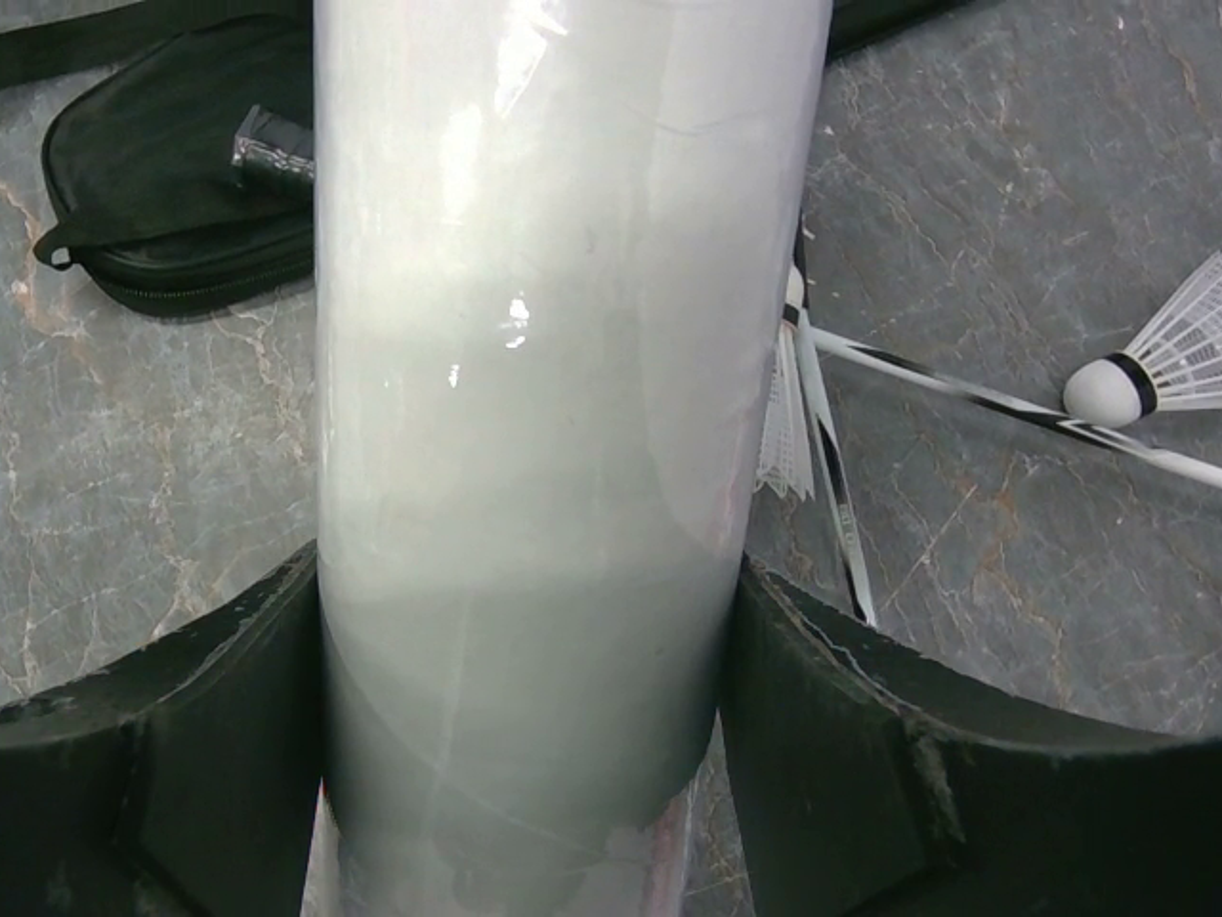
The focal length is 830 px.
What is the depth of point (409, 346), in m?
0.093
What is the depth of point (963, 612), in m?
0.306
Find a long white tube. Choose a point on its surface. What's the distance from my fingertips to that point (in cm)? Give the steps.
Where the fingertips would meet: at (527, 554), depth: about 15.0 cm
Long white tube: at (566, 142), depth: about 8.3 cm
Forward = object depth - fingertip depth = 8.3 - 15.0 = -6.7 cm
Right of the fingertips: about 0.5 cm
Down from the fingertips: about -4.9 cm
Distance = sqrt(forward^2 + right^2 + down^2) = sqrt((-6.7)^2 + 0.5^2 + (-4.9)^2) = 8.3 cm
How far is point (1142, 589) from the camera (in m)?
0.310
